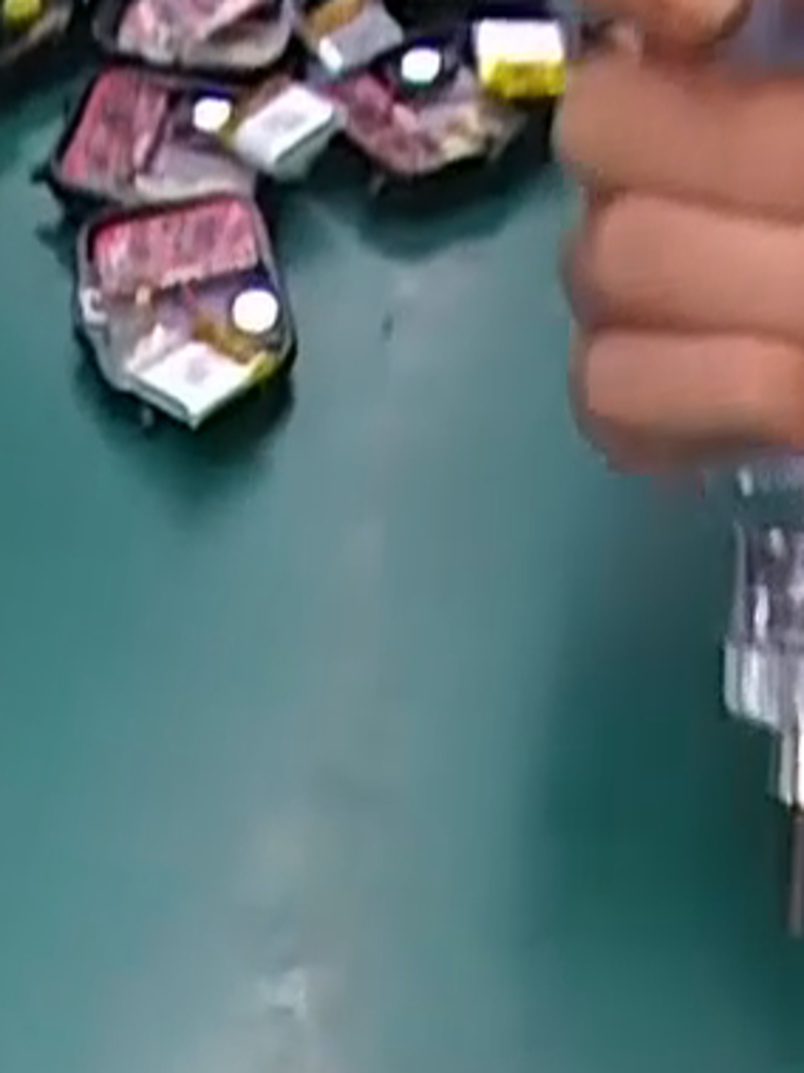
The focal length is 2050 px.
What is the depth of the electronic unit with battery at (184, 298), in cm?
39.2
